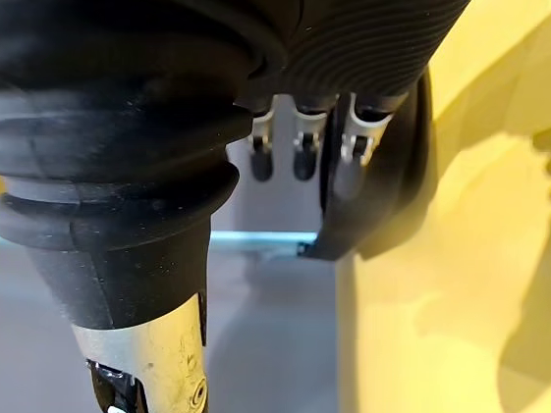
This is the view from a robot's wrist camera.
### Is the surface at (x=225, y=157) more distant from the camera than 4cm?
Yes.

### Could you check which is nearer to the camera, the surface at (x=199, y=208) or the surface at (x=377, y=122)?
The surface at (x=199, y=208).

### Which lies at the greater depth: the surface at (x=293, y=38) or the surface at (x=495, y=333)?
The surface at (x=495, y=333).

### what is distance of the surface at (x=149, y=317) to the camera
7.1cm.

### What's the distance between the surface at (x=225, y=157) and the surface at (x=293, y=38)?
3.0cm.

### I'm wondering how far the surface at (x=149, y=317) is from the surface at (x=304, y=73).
7.4cm.

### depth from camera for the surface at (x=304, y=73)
8.0cm.

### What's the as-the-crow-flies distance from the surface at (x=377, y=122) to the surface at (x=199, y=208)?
9.2cm.

